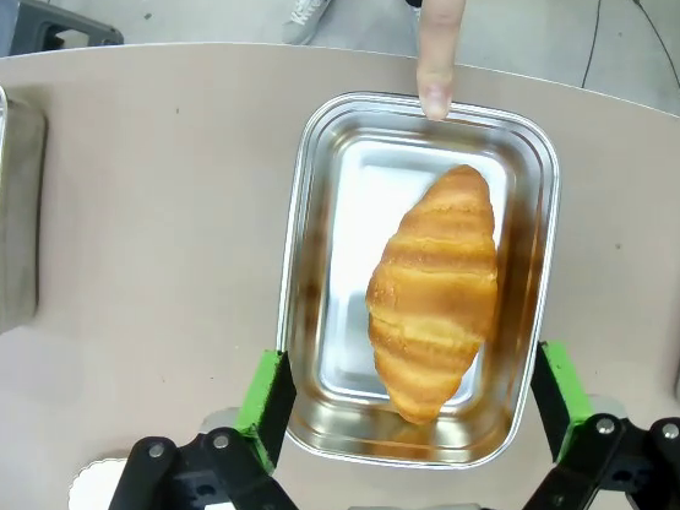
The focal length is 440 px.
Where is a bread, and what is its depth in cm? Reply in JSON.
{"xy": [435, 291], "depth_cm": 21.7}
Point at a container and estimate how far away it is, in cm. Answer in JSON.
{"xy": [310, 167], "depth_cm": 21.1}
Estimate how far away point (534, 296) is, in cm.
21.1
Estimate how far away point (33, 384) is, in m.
0.266
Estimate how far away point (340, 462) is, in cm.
27.0
